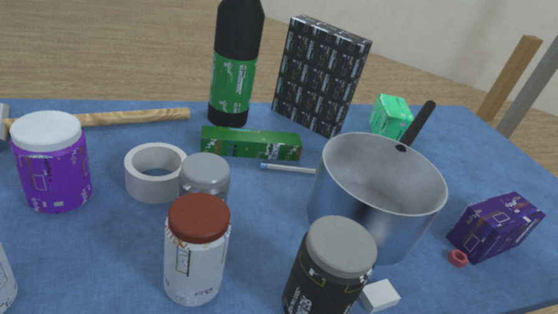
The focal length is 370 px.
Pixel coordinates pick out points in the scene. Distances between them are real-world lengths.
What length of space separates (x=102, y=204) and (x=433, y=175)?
527 mm

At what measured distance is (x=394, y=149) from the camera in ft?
2.158

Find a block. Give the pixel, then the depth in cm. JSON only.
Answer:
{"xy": [378, 296], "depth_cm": 50.4}

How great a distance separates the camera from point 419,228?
0.528 metres

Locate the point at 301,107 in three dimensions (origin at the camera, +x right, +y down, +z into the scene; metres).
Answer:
(0.050, -0.112, 0.833)

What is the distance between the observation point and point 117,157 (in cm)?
64.2

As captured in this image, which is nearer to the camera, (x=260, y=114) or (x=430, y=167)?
(x=430, y=167)

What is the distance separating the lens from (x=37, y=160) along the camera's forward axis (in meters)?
0.459

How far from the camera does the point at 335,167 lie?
68.0 cm

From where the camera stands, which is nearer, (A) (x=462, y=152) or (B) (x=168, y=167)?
(B) (x=168, y=167)

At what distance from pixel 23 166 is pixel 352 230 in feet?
1.377

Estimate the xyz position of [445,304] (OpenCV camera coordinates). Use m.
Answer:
(0.243, 0.215, 0.536)

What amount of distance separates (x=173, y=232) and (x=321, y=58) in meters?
0.504

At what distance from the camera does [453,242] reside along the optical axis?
63.5 cm

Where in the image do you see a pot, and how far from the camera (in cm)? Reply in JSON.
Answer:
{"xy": [380, 185], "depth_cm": 70.3}

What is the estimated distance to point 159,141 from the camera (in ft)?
2.300

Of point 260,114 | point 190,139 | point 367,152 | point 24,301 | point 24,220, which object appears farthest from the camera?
point 260,114

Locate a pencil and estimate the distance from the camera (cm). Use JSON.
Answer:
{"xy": [288, 168], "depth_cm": 70.1}

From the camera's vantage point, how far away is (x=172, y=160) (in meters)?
0.628

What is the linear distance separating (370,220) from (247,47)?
0.384 m
